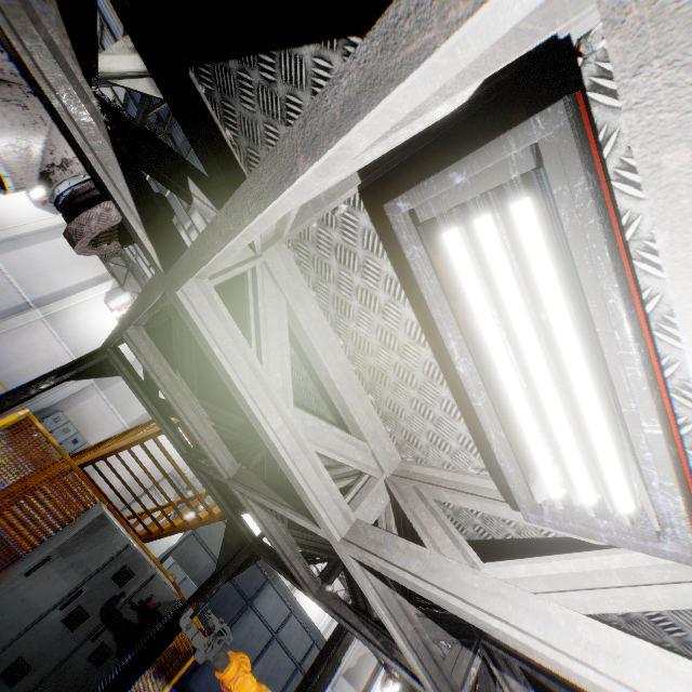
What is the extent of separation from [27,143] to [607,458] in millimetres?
2897

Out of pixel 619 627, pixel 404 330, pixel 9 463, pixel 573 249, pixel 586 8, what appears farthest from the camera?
pixel 9 463

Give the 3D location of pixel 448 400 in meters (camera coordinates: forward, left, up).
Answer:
(2.12, -0.63, -0.34)

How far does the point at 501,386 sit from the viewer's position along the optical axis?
1.42m

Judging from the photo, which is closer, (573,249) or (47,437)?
(573,249)

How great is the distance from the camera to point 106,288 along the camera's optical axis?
19797mm

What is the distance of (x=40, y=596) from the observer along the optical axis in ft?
15.8

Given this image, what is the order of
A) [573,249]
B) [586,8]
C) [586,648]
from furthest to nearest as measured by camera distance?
[586,648]
[573,249]
[586,8]

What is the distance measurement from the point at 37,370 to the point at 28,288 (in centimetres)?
427

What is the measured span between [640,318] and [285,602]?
1780 cm

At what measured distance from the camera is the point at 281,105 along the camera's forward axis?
178 cm

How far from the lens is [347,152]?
0.94m

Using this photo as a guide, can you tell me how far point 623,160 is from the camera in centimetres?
108

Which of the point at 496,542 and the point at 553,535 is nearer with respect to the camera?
the point at 553,535

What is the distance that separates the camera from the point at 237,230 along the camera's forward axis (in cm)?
119

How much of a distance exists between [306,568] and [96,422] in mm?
19744

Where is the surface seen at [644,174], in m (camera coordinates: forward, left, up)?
(0.48, -0.41, 0.24)

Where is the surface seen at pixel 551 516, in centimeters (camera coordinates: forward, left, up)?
(156, -93, -77)

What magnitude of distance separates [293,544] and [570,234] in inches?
179

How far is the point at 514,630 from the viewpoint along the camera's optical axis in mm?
1449

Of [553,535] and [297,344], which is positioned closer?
[553,535]

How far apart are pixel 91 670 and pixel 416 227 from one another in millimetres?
7567

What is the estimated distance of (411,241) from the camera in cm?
129
